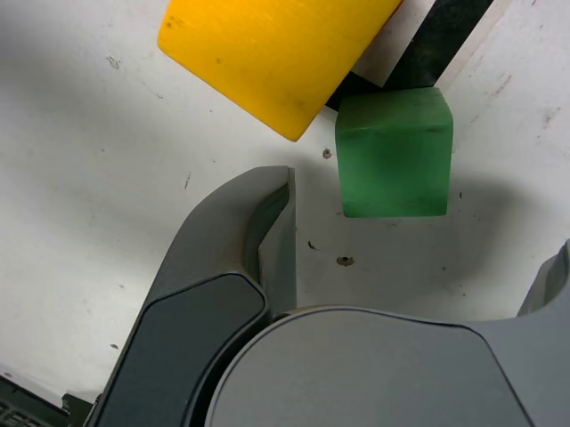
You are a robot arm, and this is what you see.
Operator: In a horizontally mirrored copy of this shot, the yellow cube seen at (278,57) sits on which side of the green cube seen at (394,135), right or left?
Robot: right
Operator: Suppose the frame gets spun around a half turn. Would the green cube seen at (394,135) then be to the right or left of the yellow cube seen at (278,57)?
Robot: left
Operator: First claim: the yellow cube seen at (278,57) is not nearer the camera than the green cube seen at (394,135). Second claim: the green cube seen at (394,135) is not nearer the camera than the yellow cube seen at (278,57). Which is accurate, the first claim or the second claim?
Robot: the second claim
